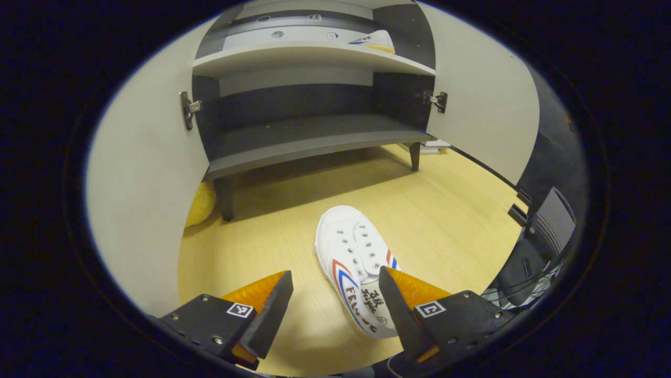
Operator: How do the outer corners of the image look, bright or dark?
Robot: Dark, almost black
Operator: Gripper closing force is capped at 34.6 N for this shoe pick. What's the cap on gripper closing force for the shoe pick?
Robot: 34.6 N
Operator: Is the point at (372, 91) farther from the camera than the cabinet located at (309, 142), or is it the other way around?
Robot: point at (372, 91)
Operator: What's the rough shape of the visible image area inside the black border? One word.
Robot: Oval
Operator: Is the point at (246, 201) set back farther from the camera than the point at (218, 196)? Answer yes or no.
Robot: yes
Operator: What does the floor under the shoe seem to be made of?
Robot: It looks like light wood or a wood-look laminate.
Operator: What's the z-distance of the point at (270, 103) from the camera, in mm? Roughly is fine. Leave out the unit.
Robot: 362
